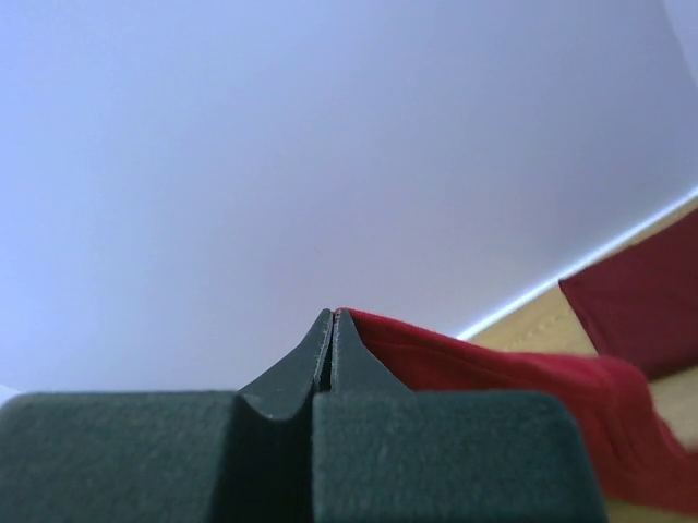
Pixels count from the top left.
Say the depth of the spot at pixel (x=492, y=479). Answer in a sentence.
The spot at pixel (x=492, y=479) is at a depth of 30mm.
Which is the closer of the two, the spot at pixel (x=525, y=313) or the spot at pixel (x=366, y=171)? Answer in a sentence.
From the camera's viewpoint, the closer of the spot at pixel (x=525, y=313) and the spot at pixel (x=366, y=171) is the spot at pixel (x=366, y=171).
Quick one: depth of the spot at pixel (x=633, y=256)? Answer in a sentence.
The distance between the lens and the spot at pixel (x=633, y=256) is 614mm.
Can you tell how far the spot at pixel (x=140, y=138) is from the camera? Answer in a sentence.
From the viewpoint of this photo, the spot at pixel (x=140, y=138) is 558mm away.
